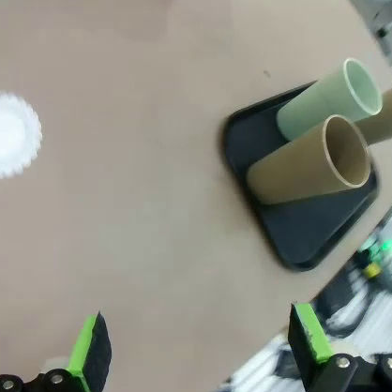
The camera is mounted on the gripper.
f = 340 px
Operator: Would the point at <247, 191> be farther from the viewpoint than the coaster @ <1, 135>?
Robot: Yes
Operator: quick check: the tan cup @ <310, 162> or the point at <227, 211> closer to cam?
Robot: The tan cup @ <310, 162> is closer.
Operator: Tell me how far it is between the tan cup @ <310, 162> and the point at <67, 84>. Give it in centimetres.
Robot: Looks like 30.6 cm.
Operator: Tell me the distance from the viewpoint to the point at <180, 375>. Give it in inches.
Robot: That's 14.9 in.
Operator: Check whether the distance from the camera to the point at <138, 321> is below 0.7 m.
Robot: Yes
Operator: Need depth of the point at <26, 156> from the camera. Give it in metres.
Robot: Close to 0.349 m.
